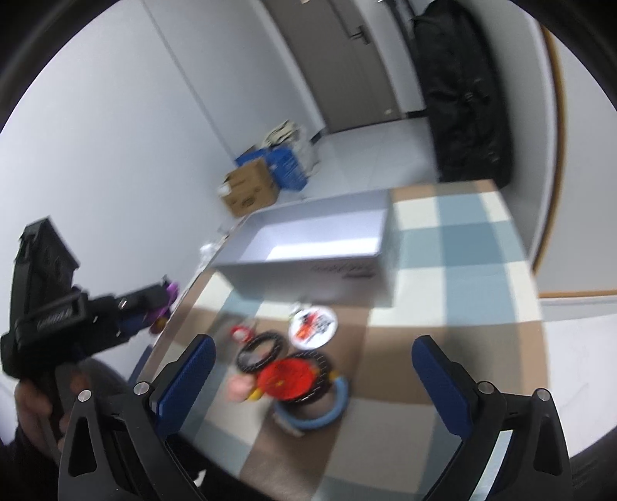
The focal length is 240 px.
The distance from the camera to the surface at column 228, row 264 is 22.6 centimeters.
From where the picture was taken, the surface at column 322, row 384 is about 15.3 centimeters away.
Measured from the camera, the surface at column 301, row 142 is 143.2 centimeters away.
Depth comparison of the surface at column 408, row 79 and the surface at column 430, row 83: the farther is the surface at column 408, row 79.
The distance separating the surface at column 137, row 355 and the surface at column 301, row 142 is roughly 154.3 centimeters.
